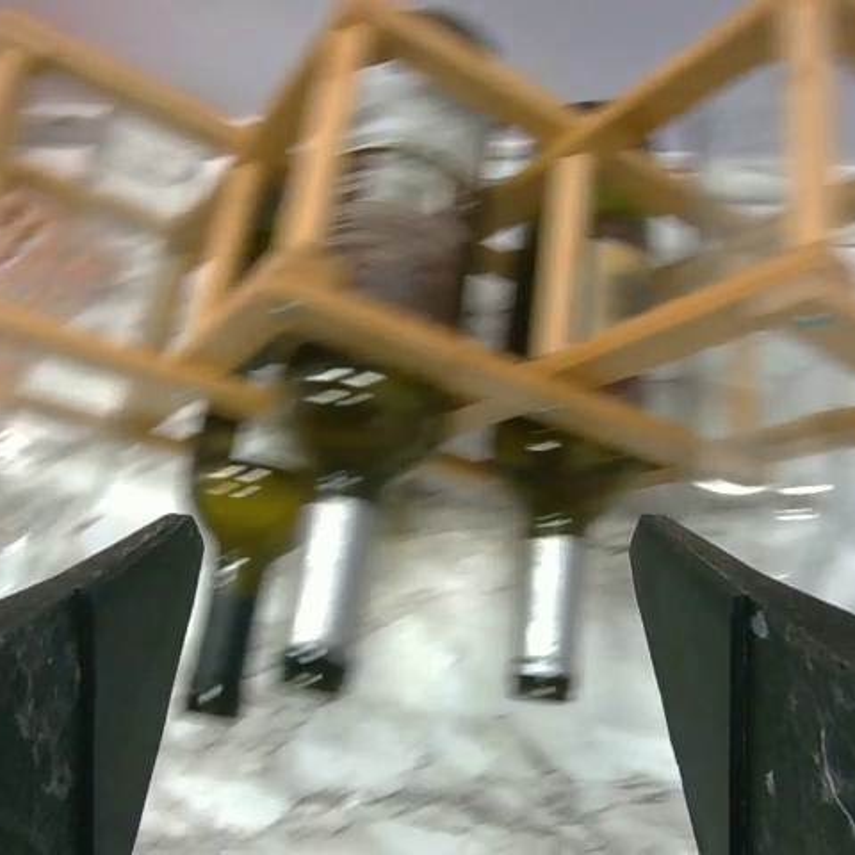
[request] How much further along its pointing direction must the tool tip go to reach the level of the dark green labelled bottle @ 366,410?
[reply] 10.9 centimeters
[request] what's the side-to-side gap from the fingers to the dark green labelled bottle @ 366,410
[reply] left 2.4 centimeters
